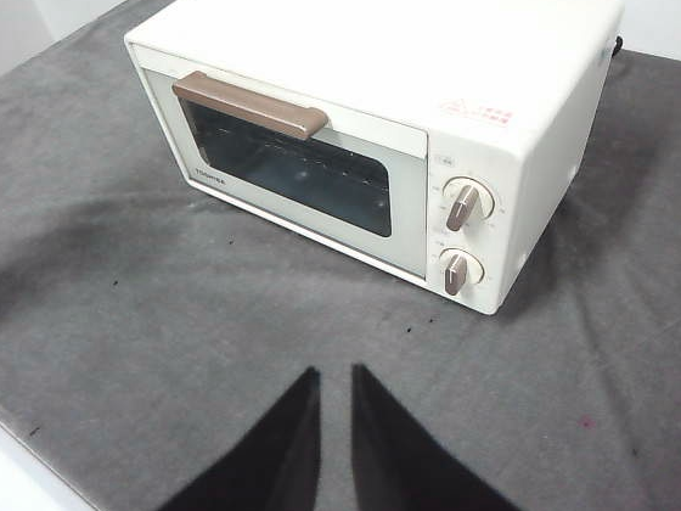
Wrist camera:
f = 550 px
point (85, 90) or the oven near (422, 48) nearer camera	the oven near (422, 48)
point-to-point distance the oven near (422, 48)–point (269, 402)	31 cm
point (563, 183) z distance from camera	50 cm
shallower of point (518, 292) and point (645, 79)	point (518, 292)
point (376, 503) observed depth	9 cm
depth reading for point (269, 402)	46 cm
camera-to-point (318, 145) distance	44 cm
